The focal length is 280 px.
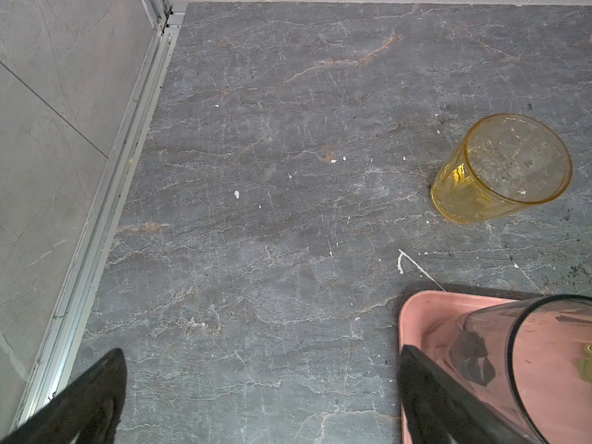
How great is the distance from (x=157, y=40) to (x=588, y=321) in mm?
629

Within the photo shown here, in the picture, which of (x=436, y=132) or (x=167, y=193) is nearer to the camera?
(x=167, y=193)

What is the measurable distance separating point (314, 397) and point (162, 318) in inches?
7.06

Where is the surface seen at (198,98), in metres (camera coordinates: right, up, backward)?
(-0.146, 0.172, -0.389)

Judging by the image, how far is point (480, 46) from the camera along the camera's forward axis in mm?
416

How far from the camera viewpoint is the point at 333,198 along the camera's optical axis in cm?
34.6

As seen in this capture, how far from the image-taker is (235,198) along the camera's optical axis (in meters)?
0.345

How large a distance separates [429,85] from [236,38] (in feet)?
0.966

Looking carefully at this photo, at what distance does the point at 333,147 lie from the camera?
0.367 m

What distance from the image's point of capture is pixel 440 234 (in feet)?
1.103

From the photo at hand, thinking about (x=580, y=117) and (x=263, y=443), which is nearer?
(x=263, y=443)

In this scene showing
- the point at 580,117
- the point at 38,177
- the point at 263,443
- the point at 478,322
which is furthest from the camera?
the point at 580,117

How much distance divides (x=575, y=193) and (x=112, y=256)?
0.546 m

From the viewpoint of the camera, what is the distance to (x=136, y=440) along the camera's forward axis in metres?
0.269

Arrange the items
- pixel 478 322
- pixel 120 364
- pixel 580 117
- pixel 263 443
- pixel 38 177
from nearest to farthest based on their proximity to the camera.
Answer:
pixel 120 364 < pixel 478 322 < pixel 263 443 < pixel 38 177 < pixel 580 117

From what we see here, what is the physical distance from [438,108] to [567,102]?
6.10 inches

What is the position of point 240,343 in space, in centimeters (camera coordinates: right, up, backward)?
(-6.1, -12.2, -29.7)

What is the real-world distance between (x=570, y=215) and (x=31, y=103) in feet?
2.024

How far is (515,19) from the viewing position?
1.410 feet

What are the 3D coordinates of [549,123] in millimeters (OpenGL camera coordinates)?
(311, 115, -381)

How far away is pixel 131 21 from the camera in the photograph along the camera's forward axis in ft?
1.387

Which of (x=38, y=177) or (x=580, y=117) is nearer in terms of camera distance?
(x=38, y=177)

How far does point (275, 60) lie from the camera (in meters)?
0.409
